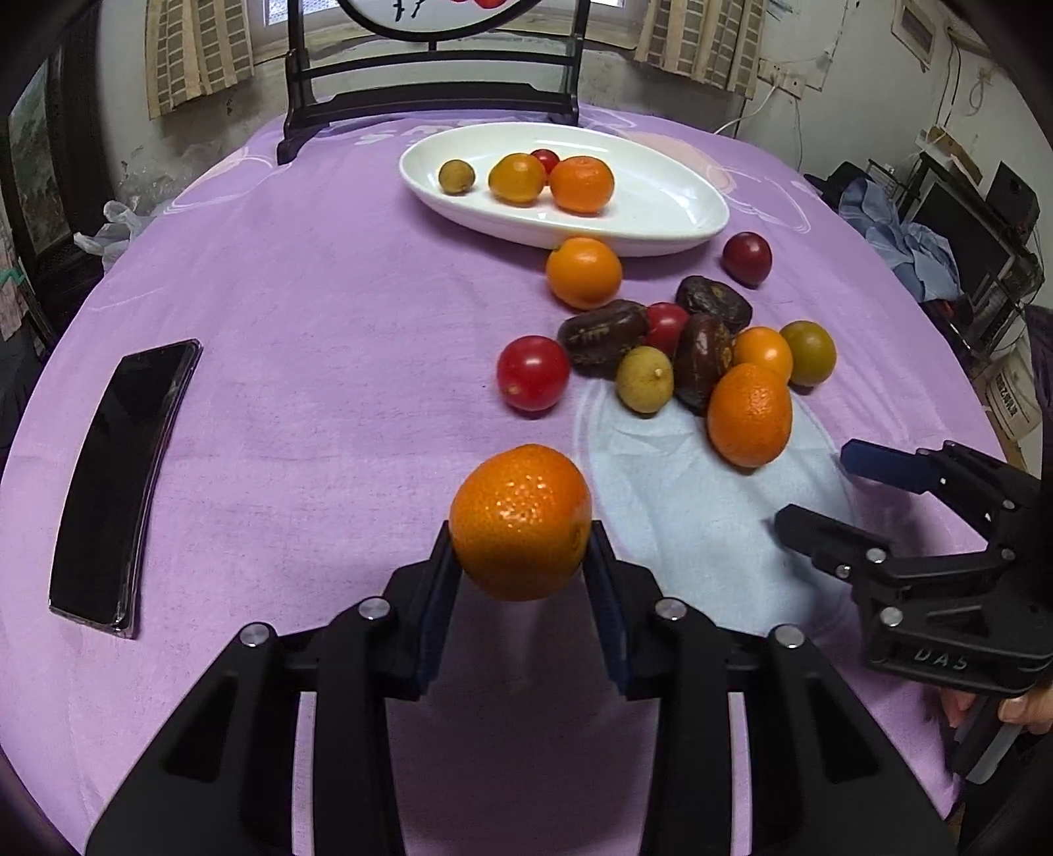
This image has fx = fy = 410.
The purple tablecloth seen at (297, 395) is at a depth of one hundred sixty millimetres.
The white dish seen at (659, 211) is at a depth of two hundred eighty millimetres.
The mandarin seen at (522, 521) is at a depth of ninety-three millimetres.
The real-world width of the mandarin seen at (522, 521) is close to thirty-eight millimetres.
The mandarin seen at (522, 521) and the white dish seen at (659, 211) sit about two hundred ninety-eight millimetres from each other.
